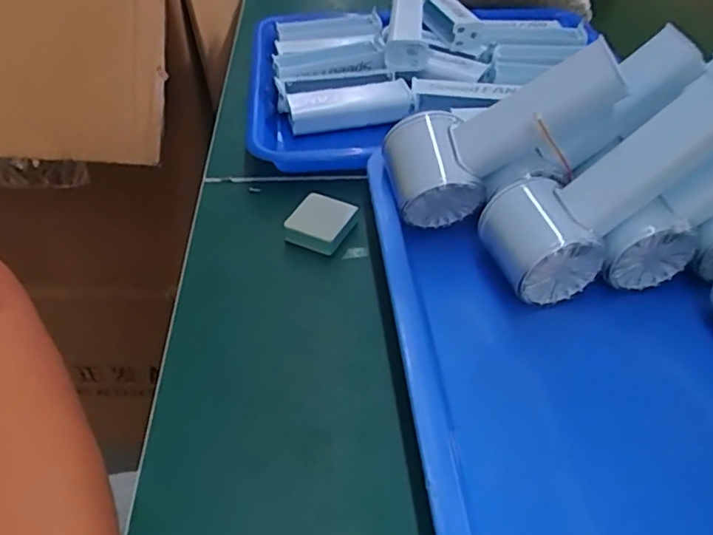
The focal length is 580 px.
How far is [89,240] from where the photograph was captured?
0.719 meters

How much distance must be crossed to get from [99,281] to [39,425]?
0.525 metres

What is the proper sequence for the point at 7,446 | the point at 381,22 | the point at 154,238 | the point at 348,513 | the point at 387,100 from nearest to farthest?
1. the point at 7,446
2. the point at 348,513
3. the point at 387,100
4. the point at 381,22
5. the point at 154,238

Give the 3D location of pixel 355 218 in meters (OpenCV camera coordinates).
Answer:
(-0.001, -0.034, 0.406)

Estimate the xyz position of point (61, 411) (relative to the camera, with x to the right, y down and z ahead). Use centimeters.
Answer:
(-12.9, 6.3, 25.5)

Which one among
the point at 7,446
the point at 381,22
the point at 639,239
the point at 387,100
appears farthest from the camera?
the point at 381,22

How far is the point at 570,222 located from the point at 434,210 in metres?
0.091

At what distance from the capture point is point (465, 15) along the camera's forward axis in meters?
0.544

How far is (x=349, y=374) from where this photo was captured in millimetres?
325

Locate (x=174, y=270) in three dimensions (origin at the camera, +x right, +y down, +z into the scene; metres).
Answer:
(-0.227, 0.003, 0.726)

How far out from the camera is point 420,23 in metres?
0.573

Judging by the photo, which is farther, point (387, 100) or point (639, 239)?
point (387, 100)

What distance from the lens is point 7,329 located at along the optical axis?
263 millimetres

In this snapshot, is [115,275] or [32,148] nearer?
[32,148]

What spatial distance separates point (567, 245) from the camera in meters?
0.322

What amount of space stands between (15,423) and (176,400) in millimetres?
87

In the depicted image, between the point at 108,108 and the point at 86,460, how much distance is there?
344 millimetres

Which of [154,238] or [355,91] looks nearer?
[355,91]

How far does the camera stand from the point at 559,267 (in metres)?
0.338

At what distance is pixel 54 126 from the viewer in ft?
1.645

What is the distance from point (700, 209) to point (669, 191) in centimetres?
2.8

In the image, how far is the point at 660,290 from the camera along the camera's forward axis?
0.362 m

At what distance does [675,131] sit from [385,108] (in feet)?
0.747
